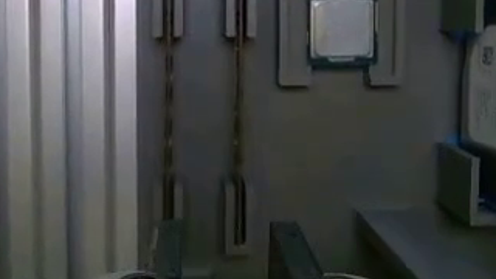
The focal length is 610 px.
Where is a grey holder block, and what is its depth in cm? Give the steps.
Pixel: (456, 197)
Endpoints: (444, 143), (474, 225)
Apparent size = √((474 − 444)² + (225 − 143)²) = 87 px
Physical size ≈ 4.3 cm
Depth = focal length × physical size ÷ apparent size = 610 × 4.3 ÷ 87 = 30.1 cm
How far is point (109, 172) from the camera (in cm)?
33.0
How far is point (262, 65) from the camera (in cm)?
32.0
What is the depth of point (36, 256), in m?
0.331
